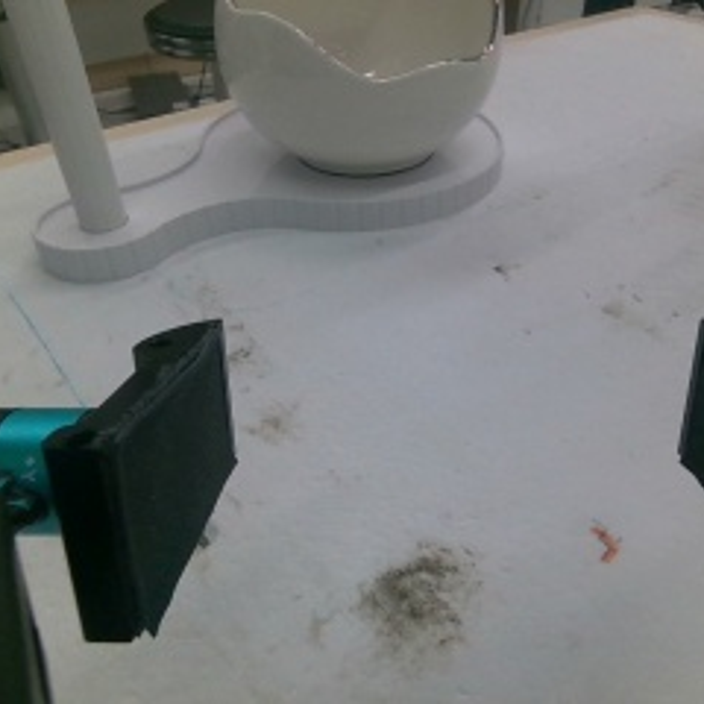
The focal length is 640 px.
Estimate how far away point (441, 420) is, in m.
0.211
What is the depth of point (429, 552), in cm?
17.3
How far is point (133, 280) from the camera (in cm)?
27.1
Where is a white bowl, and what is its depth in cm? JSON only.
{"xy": [362, 77], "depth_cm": 26.1}
